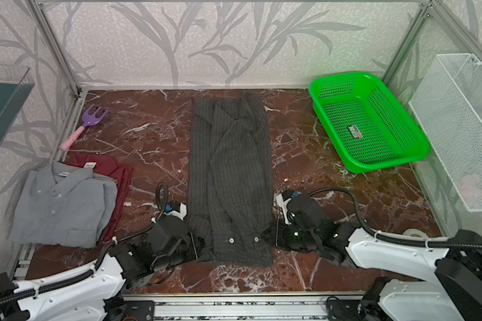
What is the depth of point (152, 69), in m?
1.230
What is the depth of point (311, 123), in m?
1.152
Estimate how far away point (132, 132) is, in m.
1.121
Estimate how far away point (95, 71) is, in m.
1.229
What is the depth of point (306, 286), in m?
0.809
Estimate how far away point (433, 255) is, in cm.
48.3
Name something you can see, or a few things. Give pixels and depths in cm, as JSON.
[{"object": "maroon folded shirt", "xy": [75, 158], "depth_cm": 102.5}, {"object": "purple pink toy rake", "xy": [93, 118], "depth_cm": 114.2}]
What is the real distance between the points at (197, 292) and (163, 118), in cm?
57.8
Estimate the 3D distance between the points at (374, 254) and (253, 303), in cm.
35.5
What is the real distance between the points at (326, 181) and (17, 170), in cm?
92.5
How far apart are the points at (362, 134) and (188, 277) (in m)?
0.731
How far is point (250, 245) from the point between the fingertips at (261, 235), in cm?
4.0
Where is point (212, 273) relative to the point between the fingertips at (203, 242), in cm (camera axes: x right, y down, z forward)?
2.3, 7.2, -1.9
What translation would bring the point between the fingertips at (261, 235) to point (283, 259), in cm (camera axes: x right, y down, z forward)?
5.5, 5.6, -2.3
